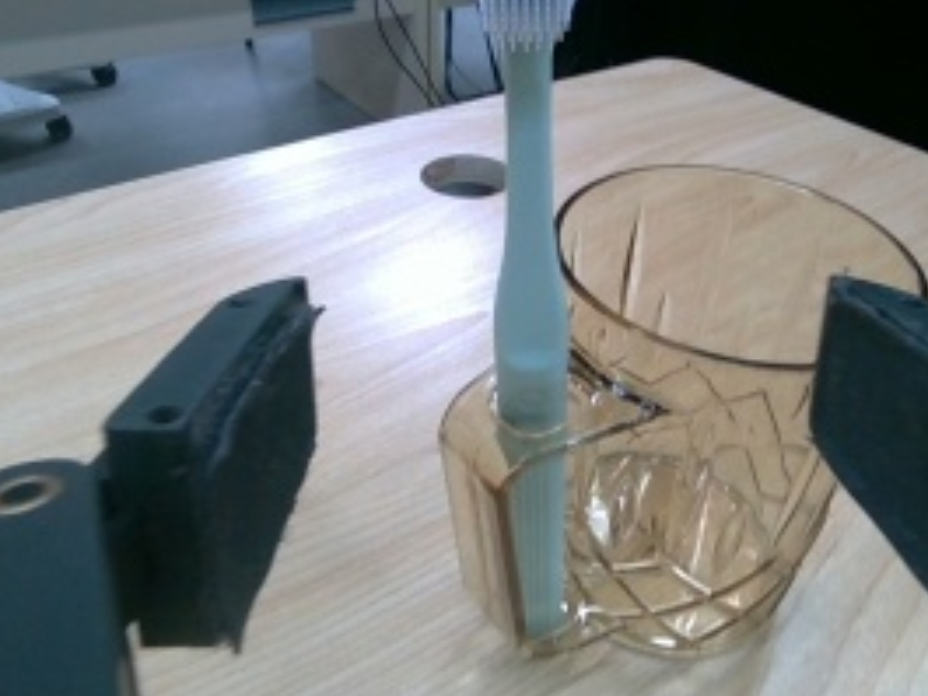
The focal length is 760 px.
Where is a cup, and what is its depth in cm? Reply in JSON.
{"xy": [709, 250], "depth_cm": 19.9}
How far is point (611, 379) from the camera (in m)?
0.14
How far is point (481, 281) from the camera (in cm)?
32.4
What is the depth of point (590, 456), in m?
0.15
